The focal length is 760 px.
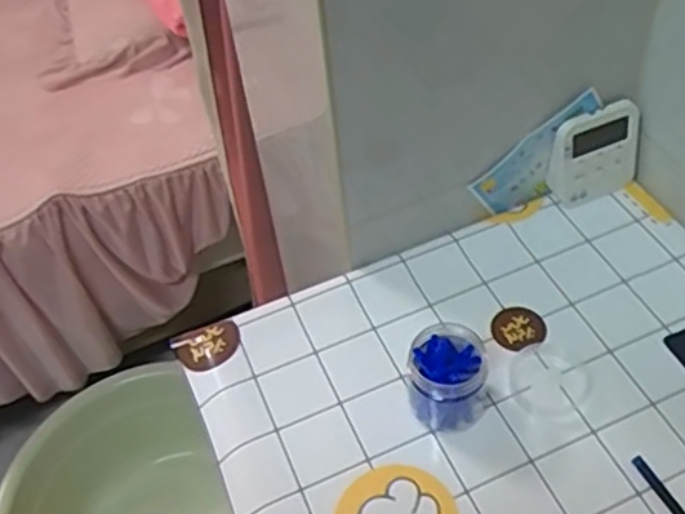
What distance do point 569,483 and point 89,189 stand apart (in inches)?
29.89

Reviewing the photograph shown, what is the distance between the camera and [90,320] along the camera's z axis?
1.214 meters

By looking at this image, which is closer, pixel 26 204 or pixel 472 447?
pixel 472 447

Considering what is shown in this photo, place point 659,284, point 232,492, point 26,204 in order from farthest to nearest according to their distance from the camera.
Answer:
1. point 26,204
2. point 659,284
3. point 232,492

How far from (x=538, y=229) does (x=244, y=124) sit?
0.412m

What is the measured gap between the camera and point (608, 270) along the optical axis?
607 millimetres

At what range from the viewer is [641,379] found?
53.9 cm

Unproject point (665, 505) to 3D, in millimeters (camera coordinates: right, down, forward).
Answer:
(203, 156, 479)

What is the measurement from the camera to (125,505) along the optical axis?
128.0 cm

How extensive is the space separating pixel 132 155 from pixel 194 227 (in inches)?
5.31

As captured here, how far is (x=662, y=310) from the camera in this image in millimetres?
577

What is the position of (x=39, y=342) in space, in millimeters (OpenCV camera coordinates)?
(-457, 129, 1157)

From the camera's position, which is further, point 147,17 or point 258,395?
point 147,17

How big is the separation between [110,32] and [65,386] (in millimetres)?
579

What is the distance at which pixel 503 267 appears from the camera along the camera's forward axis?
614 millimetres

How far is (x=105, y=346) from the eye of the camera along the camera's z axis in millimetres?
1270

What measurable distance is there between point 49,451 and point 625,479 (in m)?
0.924

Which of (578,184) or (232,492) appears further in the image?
(578,184)

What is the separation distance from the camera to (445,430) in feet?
1.713

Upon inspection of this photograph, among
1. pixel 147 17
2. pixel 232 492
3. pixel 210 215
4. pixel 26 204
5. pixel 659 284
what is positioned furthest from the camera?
pixel 147 17

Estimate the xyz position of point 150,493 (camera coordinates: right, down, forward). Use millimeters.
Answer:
(-327, 403, 1309)

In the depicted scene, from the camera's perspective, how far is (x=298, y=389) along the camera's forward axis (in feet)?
1.815

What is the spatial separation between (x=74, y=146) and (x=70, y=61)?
22.8 cm
